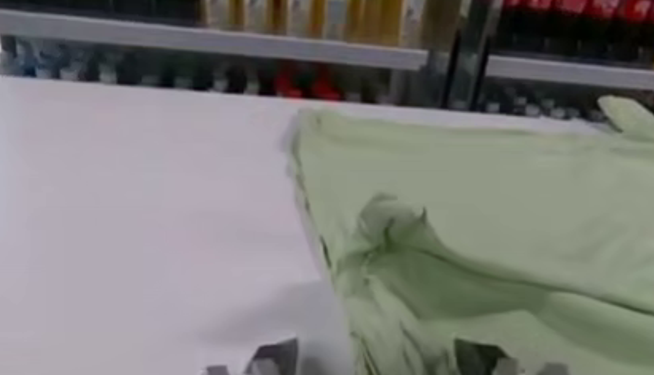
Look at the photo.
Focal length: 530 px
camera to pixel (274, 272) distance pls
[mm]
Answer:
It's roughly 297 mm from the lens.
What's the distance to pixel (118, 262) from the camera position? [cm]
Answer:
It's about 29.1 cm away.
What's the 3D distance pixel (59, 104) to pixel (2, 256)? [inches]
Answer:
Around 8.0 in, point to point.
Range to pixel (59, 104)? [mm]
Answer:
I'd estimate 452 mm.
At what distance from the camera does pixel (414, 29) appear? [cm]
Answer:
The depth is 102.3 cm.
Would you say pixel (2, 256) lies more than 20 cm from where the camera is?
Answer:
Yes
